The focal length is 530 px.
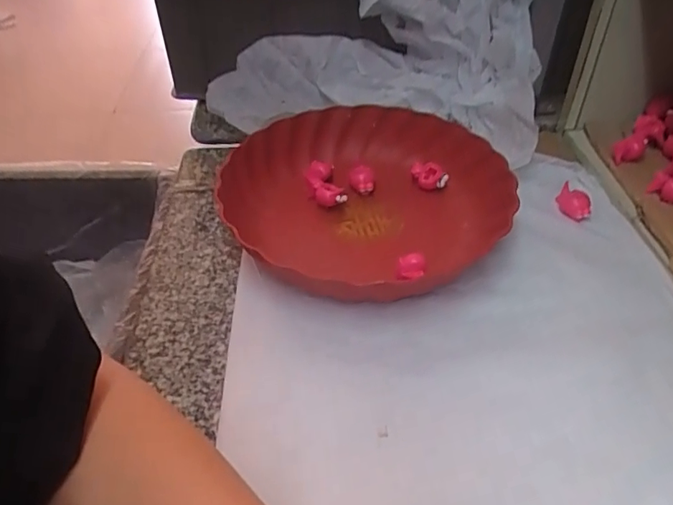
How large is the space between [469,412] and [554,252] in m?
0.172

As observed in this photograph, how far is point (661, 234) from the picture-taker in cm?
44.2

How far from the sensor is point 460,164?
1.621 ft

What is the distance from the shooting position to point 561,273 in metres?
0.419

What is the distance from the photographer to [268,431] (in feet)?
1.079

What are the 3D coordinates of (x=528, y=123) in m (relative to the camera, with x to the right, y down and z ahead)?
(0.173, -0.117, 0.477)

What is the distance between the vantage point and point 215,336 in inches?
15.63

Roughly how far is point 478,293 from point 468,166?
0.461ft

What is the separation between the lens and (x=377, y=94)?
1.884 ft

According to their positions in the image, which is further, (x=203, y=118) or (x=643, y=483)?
(x=203, y=118)

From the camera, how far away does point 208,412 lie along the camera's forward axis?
351 millimetres

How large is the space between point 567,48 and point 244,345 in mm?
445

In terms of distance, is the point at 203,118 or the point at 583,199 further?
the point at 203,118

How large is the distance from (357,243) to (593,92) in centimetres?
29.1

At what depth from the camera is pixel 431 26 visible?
0.523 metres

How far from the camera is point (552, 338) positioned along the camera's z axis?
1.208 ft

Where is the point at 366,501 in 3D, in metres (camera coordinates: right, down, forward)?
(0.017, 0.139, 0.294)

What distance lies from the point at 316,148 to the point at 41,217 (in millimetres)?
482

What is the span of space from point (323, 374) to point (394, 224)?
165mm

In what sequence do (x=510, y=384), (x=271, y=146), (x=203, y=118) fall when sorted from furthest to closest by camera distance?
(x=203, y=118) > (x=271, y=146) > (x=510, y=384)

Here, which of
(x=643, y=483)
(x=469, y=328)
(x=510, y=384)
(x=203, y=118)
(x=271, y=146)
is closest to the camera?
(x=643, y=483)

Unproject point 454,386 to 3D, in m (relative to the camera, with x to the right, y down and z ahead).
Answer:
(0.078, 0.088, 0.348)

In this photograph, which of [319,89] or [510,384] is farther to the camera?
[319,89]
